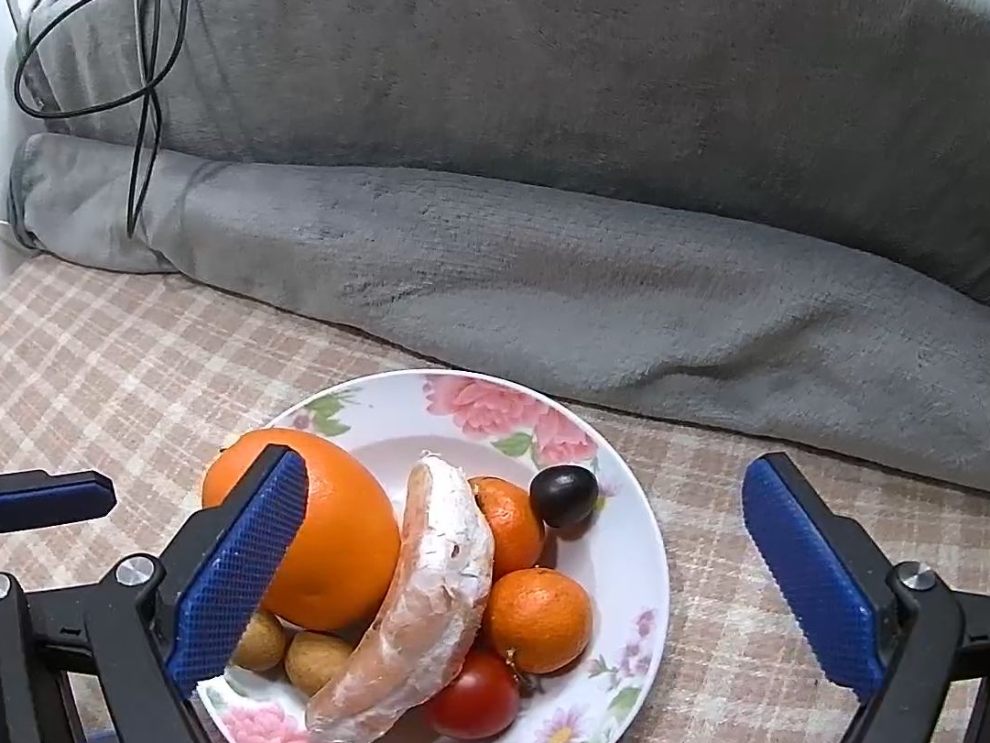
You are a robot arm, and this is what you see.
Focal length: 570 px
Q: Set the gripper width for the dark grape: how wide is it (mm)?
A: 24
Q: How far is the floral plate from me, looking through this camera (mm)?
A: 139
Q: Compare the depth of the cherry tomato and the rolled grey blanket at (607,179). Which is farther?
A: rolled grey blanket
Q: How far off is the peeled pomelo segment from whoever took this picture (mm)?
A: 139
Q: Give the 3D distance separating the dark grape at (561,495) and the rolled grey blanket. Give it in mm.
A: 136
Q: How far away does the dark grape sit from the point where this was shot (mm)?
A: 184
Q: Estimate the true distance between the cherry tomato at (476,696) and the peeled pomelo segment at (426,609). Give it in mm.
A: 36
